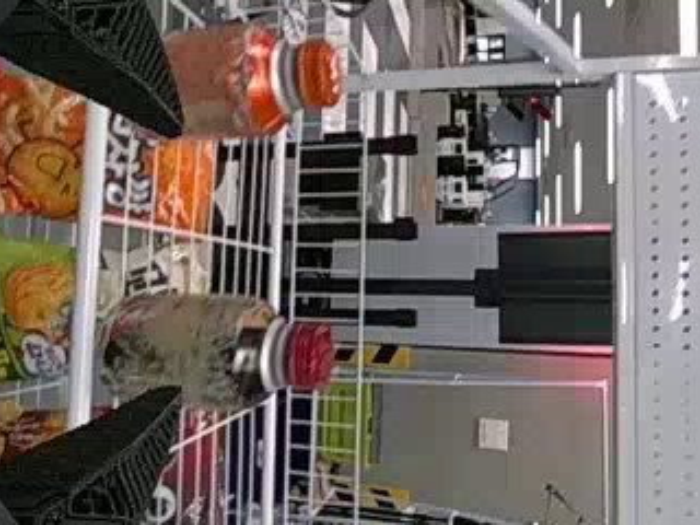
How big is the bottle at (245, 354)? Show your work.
Real size: about 12.8 cm
Endpoints: (103, 354), (331, 354)
Size in the image = 331 - 103 = 228 px
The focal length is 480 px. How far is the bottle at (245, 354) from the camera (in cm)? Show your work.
Depth = focal length * real size / size in the image = 480 * 12.8 / 228 = 26.9 cm
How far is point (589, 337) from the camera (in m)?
1.31
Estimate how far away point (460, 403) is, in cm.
202.0
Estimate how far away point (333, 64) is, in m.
0.27
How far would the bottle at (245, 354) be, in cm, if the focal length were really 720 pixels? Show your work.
Depth = focal length * real size / size in the image = 720 * 12.8 / 228 = 40.4 cm
